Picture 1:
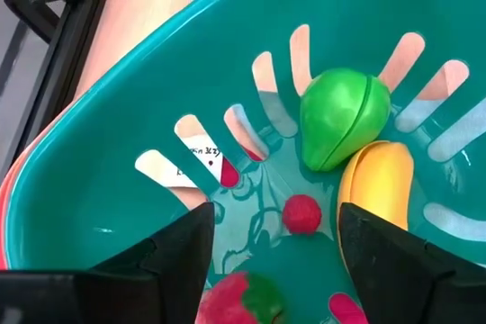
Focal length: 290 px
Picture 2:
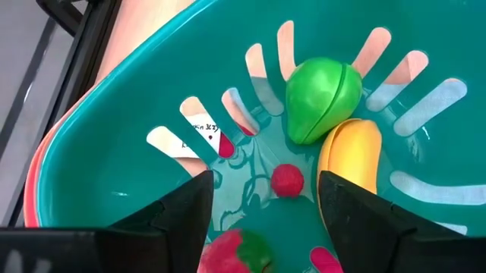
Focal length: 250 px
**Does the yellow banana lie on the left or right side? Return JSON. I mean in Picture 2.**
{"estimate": "right"}

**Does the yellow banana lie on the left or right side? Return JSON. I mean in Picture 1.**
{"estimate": "right"}

